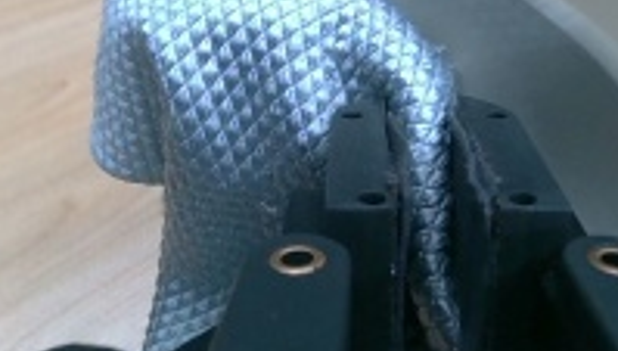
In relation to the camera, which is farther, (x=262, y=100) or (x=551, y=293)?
(x=262, y=100)

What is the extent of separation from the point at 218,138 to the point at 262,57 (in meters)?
0.02

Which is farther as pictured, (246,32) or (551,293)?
(246,32)

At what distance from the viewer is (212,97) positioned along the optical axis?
11.4 cm

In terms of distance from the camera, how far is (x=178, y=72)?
0.11 meters

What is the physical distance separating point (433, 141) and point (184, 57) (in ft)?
0.15

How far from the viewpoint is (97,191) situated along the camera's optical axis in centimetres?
30.1

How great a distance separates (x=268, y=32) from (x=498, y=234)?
0.181ft

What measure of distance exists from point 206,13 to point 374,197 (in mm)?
52

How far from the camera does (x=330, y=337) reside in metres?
0.06

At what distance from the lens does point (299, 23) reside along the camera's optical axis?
0.11 meters

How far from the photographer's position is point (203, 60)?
11.4 cm

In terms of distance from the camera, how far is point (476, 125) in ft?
0.31

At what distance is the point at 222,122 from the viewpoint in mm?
114

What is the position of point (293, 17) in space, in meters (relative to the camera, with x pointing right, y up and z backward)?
(-0.003, 0.027, -0.113)

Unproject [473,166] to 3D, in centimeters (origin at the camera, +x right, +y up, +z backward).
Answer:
(2.2, 0.1, -8.7)

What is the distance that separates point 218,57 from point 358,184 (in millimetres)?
43

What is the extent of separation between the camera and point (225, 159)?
11.6cm

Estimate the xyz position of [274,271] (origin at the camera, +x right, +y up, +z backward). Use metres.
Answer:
(-0.003, -0.010, -0.070)

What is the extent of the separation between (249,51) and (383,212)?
4.7cm
